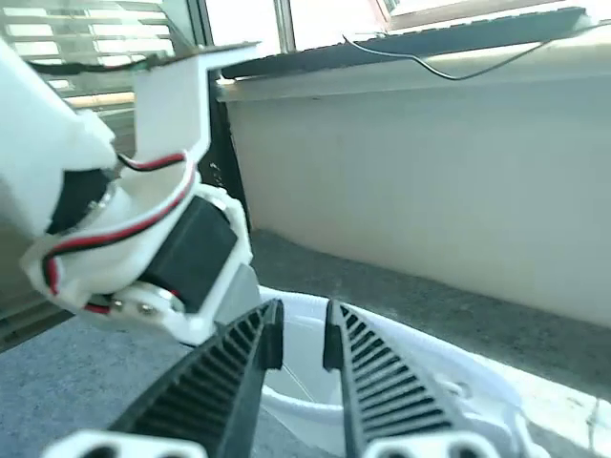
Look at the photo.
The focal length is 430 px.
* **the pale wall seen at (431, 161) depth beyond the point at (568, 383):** 12 cm.
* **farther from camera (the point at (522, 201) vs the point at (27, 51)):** The point at (27, 51).
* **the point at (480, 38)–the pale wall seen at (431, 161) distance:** 14 cm.
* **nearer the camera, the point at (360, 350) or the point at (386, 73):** The point at (360, 350).
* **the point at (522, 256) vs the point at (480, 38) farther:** The point at (522, 256).
